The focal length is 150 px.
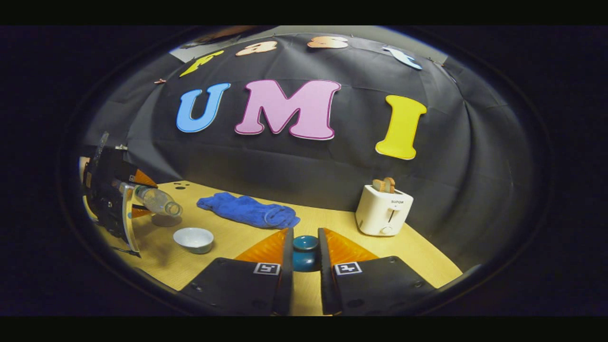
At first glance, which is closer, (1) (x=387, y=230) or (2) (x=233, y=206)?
(1) (x=387, y=230)

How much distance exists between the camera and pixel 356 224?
442 millimetres

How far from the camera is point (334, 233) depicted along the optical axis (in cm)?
13.0

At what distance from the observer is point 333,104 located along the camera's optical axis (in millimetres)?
416

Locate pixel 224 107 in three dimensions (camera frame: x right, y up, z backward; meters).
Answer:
(-0.330, 0.355, -0.438)

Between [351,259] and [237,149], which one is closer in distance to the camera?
[351,259]

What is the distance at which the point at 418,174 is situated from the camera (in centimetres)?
44.6

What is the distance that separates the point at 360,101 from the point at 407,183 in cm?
40.3

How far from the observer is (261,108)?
1.428 feet

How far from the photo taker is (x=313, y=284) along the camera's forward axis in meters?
0.175

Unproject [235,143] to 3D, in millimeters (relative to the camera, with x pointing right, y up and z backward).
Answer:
(-267, 174, -495)

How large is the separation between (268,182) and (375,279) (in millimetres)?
527

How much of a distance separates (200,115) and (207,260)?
26.55 inches

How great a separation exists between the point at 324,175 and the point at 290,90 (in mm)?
378

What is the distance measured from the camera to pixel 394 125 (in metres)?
0.405

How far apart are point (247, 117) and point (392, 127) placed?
21.14 inches

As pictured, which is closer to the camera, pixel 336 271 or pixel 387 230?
pixel 336 271

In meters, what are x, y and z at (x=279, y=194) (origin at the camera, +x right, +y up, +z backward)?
(-0.098, -0.053, -0.556)

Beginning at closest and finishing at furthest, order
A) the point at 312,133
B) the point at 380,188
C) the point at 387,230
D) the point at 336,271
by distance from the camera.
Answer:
the point at 336,271 < the point at 387,230 < the point at 380,188 < the point at 312,133

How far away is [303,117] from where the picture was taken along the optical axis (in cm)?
44.1

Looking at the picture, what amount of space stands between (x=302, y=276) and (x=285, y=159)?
0.417m

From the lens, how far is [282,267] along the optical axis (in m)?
0.071

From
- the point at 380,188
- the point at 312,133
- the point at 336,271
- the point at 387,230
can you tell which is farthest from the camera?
the point at 312,133
